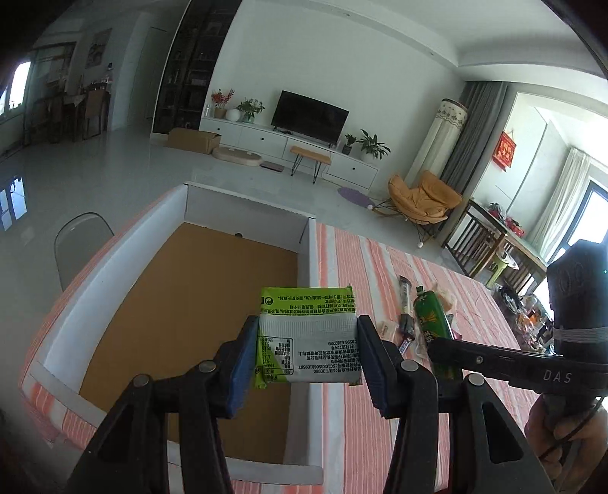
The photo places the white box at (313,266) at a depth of 400 mm.
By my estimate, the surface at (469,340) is 530 mm from the camera.
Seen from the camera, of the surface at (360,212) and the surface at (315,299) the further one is the surface at (360,212).
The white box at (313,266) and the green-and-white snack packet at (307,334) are 292 mm apart.
